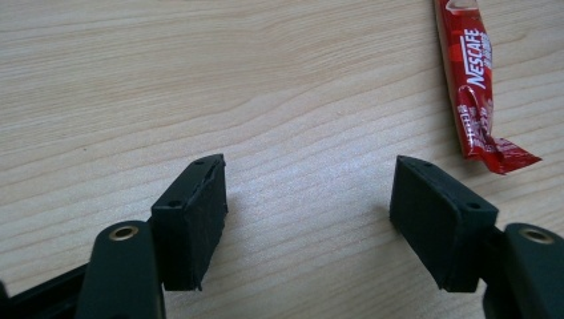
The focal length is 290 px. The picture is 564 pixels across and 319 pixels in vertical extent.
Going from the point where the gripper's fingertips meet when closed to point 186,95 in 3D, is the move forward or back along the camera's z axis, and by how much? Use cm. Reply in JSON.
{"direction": "forward", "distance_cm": 2.3}

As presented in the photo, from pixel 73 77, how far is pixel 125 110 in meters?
0.038

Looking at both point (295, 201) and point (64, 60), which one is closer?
point (295, 201)

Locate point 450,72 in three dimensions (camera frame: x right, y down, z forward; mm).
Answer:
(77, -40, 131)

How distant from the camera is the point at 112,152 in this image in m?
0.121

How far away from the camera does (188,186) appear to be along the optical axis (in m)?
0.072

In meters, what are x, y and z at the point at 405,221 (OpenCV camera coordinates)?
(0.036, 0.018, 0.085)

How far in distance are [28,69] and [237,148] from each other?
4.65 inches

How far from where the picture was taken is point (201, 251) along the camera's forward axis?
7.2cm

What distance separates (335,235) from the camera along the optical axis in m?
0.104

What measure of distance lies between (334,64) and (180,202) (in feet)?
0.369

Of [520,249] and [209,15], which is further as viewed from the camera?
[209,15]

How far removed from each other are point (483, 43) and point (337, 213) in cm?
10.4

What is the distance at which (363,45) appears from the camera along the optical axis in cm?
15.5

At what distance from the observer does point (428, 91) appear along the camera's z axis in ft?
0.455

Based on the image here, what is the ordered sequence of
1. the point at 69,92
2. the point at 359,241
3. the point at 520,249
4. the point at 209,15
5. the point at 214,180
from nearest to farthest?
1. the point at 520,249
2. the point at 214,180
3. the point at 359,241
4. the point at 69,92
5. the point at 209,15

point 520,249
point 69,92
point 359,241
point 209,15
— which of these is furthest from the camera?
point 209,15

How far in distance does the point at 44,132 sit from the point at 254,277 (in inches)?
4.40

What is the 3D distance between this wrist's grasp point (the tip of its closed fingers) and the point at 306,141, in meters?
0.019

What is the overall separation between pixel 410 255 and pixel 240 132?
82 millimetres

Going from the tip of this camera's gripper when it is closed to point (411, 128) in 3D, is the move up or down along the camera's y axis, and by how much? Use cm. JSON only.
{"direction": "up", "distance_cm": 2.1}

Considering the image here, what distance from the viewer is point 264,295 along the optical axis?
0.094 metres

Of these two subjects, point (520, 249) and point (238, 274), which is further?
point (238, 274)

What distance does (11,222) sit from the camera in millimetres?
105

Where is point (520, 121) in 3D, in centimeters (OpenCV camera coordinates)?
(10.8, -1.7, 13.0)

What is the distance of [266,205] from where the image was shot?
0.109 m

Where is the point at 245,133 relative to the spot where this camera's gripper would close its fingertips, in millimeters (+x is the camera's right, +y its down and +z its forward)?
(-26, -19, 12)
